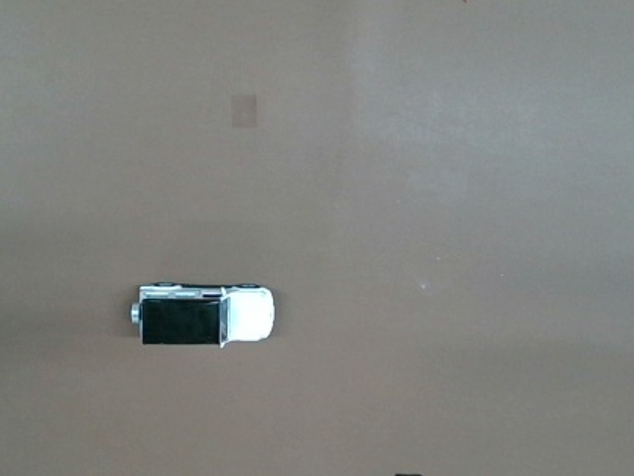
Check if the surface at (87, 94) is closer to camera than the surface at (533, 355). Yes or no?

yes

What's the spatial distance between the surface at (114, 73) and the surface at (87, 94)? Reply in plain English.

Going straight from the surface at (114, 73) to the surface at (87, 94) covers 32 mm.

Which one's nearer, the surface at (516, 443) or the surface at (335, 58)? Reply in plain English.

From the camera's viewpoint, the closer of the surface at (516, 443) and the surface at (335, 58) is the surface at (335, 58).

Tell me if the surface at (50, 408) is nearer to the camera than 1000 mm. Yes or no?

yes

